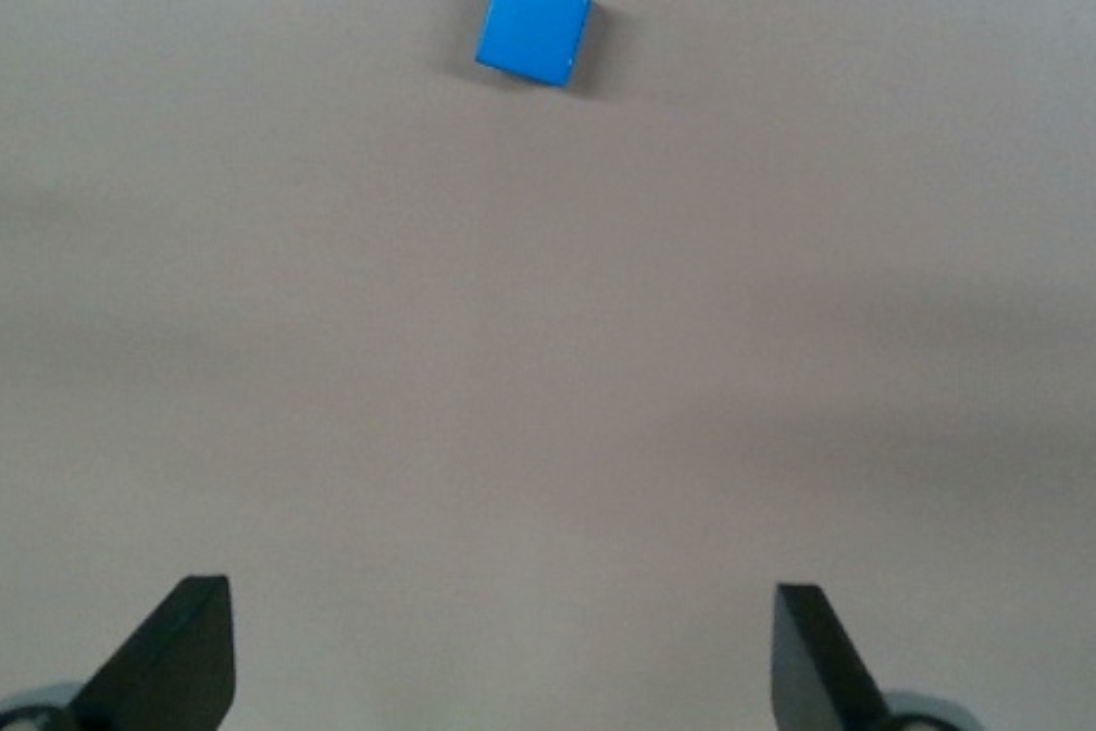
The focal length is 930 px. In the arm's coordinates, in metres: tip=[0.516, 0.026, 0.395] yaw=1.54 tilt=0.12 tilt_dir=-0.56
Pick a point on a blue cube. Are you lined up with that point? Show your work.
Blue cube: pixel (532, 29)
Spot straight below the gripper: (589, 223)
Error right in the image ≈ -0.027 m
Error up in the image ≈ 0.111 m
Image right, in the arm's axes = (cos(yaw), sin(yaw)) = (cos(1.54), sin(1.54)) = (0.031, 1.000)
Image up, in the arm's axes = (-sin(yaw), cos(yaw)) = (-1.000, 0.031)
Move = error right × image right + error up × image up = -0.027 × (0.031, 1.000) + 0.111 × (-1.000, 0.031) = (-0.112, -0.024) m
Goal = tip + move = (0.516, 0.026) + (-0.112, -0.024) = (0.404, 0.002) m
Length of the move = √((-0.112)² + (-0.024)²) = 0.115 m
Lined up (within 0.02 m)? 0.115 ≥ 0.02, so no
